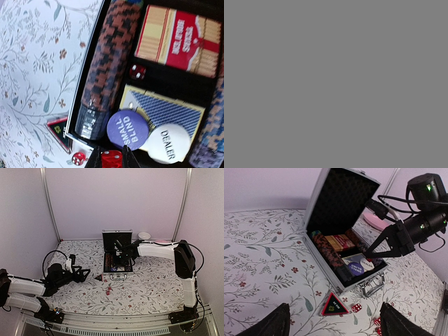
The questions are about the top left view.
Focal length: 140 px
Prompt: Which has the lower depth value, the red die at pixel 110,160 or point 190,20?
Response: The red die at pixel 110,160.

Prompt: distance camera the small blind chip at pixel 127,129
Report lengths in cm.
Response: 14.2 cm.

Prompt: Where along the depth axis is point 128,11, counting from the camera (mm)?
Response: 133 mm.

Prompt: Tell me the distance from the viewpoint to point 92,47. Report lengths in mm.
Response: 157 mm.

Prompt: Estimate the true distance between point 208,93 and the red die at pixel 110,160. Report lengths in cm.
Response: 11.9 cm.

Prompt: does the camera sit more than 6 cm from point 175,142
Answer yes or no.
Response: Yes.

